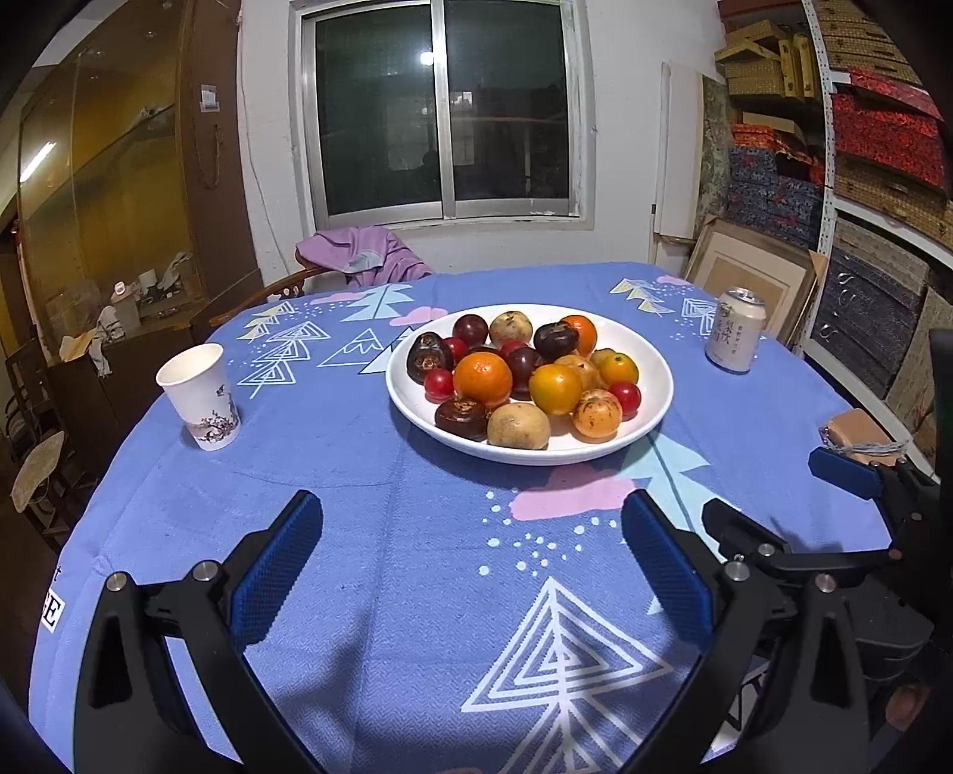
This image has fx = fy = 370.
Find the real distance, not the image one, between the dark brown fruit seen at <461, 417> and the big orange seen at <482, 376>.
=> 4 centimetres
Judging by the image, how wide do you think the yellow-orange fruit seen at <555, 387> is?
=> Somewhere near 4 centimetres.
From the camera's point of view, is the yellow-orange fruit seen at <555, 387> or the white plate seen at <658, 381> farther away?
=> The farther one is the white plate.
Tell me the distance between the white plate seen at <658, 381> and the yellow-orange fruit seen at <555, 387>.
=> It's about 12 centimetres.
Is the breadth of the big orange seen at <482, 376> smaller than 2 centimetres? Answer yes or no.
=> no
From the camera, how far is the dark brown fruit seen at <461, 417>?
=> 26 centimetres.
